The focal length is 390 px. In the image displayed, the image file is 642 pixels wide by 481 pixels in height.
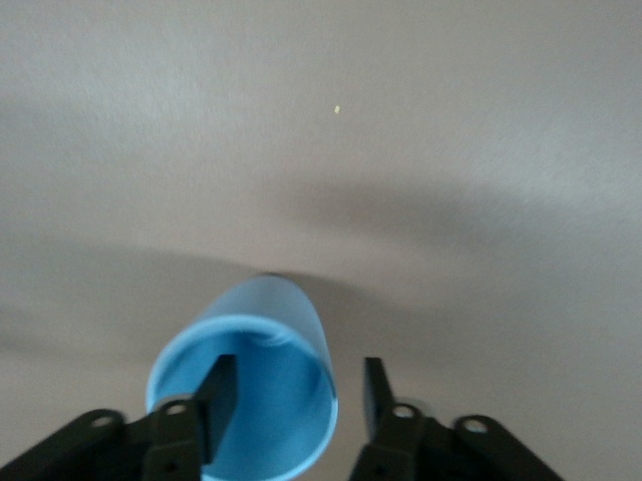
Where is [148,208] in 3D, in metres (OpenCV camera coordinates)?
(-0.109, -0.022, 0.240)

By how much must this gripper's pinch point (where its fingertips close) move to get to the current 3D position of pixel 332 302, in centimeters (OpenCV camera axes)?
(1.6, -2.4, 9.6)

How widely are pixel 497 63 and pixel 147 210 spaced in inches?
9.08

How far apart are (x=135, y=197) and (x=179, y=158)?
0.120 ft

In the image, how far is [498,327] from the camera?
0.887 feet

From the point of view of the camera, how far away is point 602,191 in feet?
0.828

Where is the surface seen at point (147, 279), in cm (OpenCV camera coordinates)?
(-11.4, 2.2, 25.0)

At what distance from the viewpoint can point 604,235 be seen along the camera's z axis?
0.851 ft

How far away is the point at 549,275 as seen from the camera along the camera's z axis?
26.4 centimetres

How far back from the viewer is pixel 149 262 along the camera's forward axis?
0.248 meters

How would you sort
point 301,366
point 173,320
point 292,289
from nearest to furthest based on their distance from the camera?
point 301,366
point 292,289
point 173,320

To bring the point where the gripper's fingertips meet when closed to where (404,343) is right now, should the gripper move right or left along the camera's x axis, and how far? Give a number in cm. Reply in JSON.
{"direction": "right", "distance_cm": 6.6}

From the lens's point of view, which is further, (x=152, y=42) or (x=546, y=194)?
(x=546, y=194)

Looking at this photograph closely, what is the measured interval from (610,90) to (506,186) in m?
0.084

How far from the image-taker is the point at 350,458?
28.9cm

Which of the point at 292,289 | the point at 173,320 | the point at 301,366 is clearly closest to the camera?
the point at 301,366

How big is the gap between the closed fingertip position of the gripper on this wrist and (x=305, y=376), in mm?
38

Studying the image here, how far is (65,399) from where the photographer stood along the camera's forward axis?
0.874 feet

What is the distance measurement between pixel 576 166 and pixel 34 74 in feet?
1.088

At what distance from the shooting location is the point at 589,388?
0.285 meters

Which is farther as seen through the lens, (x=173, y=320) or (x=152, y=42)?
(x=173, y=320)

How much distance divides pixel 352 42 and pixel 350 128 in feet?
0.159

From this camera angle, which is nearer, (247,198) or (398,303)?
(247,198)

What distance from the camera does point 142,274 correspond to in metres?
0.249

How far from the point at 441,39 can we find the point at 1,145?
267 millimetres

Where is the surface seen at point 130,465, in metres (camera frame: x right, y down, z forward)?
(-0.053, 0.060, 0.105)

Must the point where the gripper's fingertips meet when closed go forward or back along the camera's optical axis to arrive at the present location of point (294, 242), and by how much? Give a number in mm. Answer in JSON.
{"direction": "forward", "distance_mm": 85}
